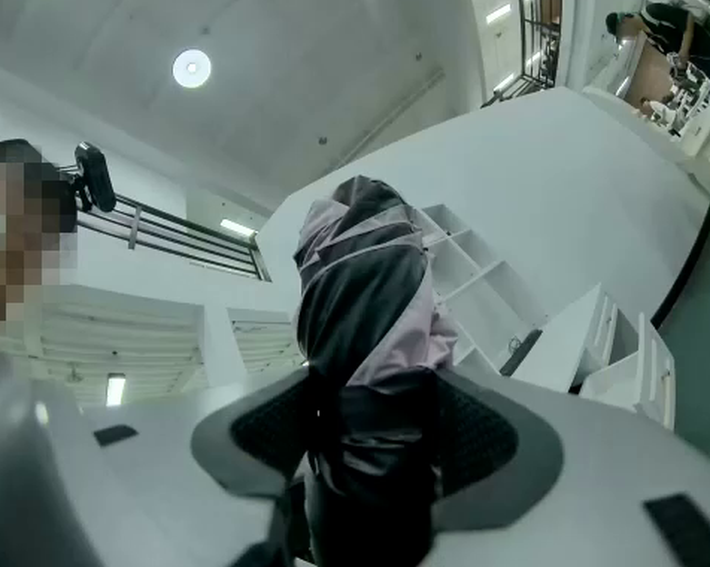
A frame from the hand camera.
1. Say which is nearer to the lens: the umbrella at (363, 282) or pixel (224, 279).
The umbrella at (363, 282), it seems.
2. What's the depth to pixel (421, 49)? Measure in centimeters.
320 centimeters.
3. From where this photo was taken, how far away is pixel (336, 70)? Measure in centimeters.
About 307 centimeters.
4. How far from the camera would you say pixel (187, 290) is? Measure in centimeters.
Depth: 160 centimeters.
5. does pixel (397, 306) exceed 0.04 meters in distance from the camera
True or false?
True.
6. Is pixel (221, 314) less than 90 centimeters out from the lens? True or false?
False.
